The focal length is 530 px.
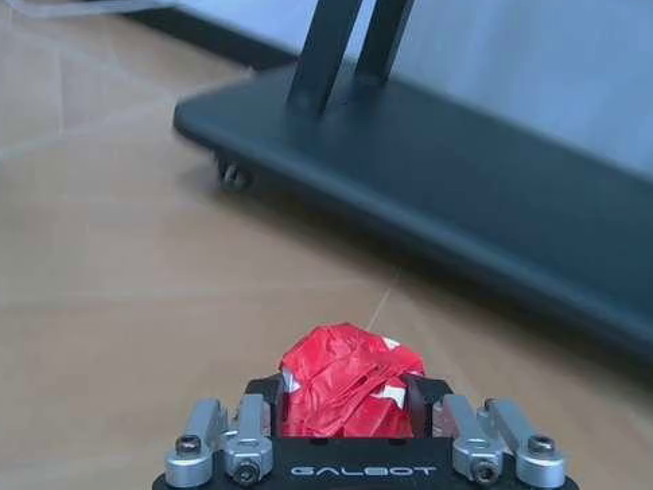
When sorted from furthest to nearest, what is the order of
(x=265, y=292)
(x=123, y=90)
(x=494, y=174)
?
(x=123, y=90) > (x=494, y=174) > (x=265, y=292)

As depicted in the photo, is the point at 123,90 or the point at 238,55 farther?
the point at 238,55

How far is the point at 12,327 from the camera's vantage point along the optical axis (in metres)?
0.349

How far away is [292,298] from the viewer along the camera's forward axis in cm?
45.6

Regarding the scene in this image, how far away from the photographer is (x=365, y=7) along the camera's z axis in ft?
2.714

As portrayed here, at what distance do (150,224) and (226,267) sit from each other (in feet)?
0.289

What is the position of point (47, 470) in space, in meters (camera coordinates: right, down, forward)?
(-0.152, 0.123, 0.276)

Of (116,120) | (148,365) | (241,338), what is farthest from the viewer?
(116,120)

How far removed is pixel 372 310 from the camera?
18.57 inches

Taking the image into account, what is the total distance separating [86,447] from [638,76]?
80.2cm

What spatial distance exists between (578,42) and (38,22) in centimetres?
82.9

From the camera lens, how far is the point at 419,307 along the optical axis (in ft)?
1.624

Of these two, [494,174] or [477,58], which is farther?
[477,58]

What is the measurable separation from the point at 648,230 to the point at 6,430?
0.614 metres

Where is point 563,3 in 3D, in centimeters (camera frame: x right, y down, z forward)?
(32.4, -33.0, 73.6)

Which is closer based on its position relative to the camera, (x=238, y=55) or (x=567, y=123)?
(x=567, y=123)

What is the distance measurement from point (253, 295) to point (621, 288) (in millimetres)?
312

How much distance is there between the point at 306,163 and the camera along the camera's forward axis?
19.06 inches

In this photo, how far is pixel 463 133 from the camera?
68.2 centimetres

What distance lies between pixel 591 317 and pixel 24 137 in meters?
0.577

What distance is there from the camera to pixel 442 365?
1.427ft

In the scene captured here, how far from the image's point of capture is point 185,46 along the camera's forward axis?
3.149 ft

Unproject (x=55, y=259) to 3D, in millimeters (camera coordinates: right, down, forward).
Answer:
(-217, 12, 416)
